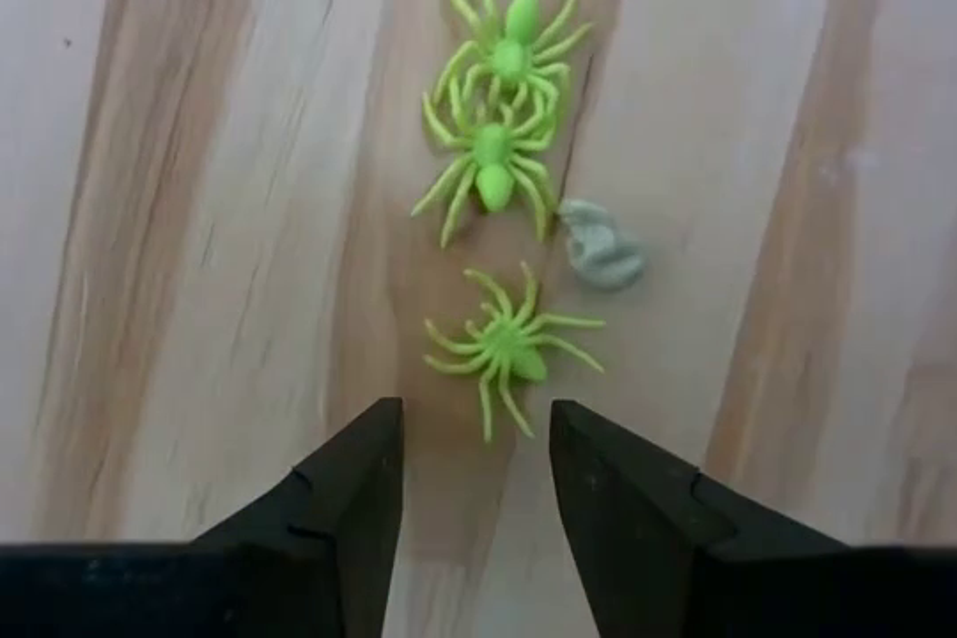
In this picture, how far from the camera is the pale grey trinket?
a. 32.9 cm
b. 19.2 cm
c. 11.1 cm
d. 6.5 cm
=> c
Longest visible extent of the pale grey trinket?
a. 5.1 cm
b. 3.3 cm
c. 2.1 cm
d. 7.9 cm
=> c
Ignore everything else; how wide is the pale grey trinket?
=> 1.1 cm.
